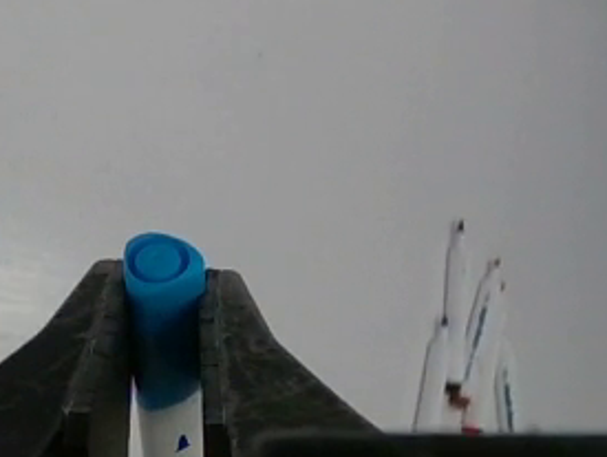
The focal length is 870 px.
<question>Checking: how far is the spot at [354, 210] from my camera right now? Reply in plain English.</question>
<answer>That's 507 mm.</answer>
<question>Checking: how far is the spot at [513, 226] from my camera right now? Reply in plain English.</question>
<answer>That's 642 mm.</answer>
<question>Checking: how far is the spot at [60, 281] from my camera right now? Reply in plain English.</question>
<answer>That's 356 mm.</answer>
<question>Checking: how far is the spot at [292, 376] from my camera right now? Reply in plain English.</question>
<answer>That's 96 mm.</answer>
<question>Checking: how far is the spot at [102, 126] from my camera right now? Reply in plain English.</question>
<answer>That's 379 mm.</answer>
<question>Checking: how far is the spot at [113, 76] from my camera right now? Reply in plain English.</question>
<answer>That's 385 mm.</answer>
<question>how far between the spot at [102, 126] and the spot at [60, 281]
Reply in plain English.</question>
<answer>Around 73 mm, point to point.</answer>
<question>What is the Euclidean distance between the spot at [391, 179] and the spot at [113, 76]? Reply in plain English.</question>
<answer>approx 211 mm</answer>
